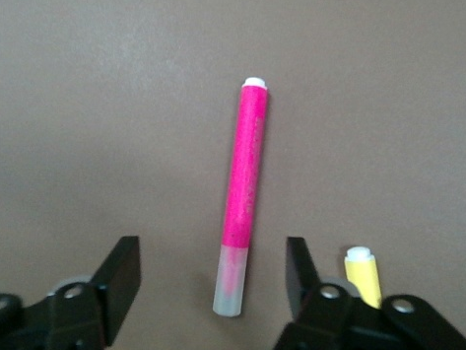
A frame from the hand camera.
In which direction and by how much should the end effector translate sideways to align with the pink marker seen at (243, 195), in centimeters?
Right by 1.4 cm.
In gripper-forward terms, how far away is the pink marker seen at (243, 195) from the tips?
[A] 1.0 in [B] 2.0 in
[B]
